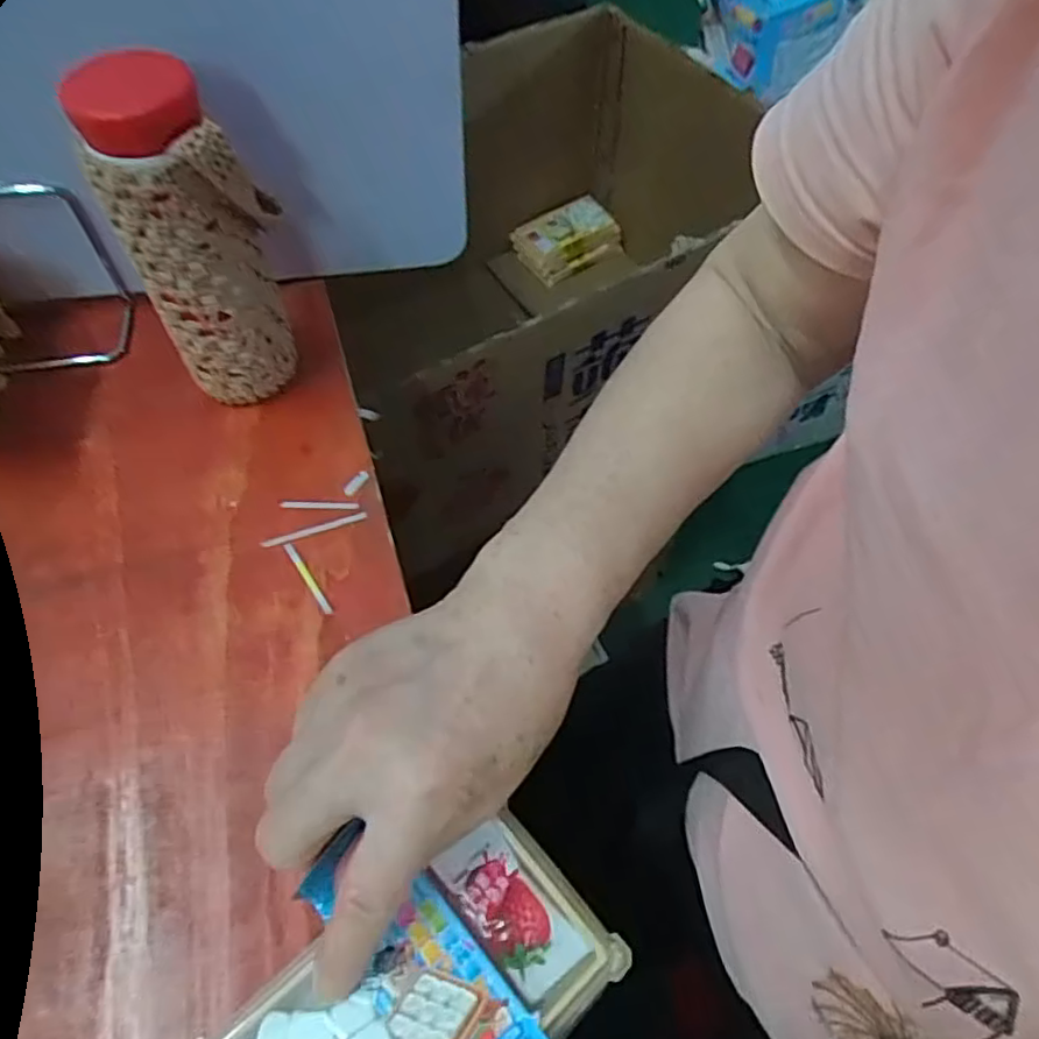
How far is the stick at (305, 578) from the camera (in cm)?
33.6
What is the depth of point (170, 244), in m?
0.309
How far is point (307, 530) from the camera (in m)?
0.350
